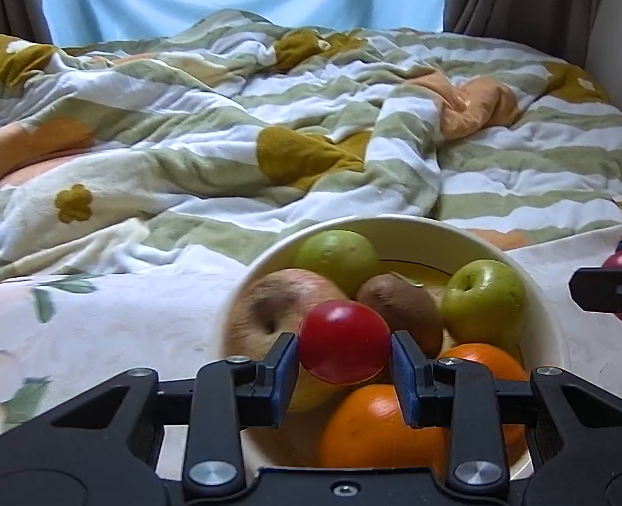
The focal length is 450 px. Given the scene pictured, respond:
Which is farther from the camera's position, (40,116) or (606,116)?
(606,116)

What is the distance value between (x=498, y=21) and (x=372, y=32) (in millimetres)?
420

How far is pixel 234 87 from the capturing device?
2.825 feet

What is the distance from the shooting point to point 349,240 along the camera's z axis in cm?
25.5

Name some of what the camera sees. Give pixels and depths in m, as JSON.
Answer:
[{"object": "fuzzy brown kiwi", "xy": [400, 309], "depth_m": 0.207}, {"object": "dull russet apple", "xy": [278, 309], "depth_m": 0.206}, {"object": "rumpled quilt", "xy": [224, 122], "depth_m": 0.686}, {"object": "floral cloth", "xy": [103, 321], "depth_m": 0.281}]

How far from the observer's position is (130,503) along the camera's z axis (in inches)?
2.10

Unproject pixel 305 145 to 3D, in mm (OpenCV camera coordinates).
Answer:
(-9, -155, 637)

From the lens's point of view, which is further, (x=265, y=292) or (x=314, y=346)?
(x=265, y=292)

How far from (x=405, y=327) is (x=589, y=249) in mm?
212

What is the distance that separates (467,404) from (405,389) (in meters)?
0.027

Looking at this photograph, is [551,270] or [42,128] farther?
[42,128]

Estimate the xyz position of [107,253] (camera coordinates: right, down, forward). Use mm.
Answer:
(-279, 2, 570)

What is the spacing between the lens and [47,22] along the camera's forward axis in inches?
42.67

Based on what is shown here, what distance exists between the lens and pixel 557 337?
21.8 cm

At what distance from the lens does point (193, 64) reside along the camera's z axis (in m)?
0.854

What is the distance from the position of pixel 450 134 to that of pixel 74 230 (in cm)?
61.1

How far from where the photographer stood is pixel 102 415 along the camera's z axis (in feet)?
0.287

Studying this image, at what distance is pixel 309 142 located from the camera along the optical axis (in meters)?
0.638
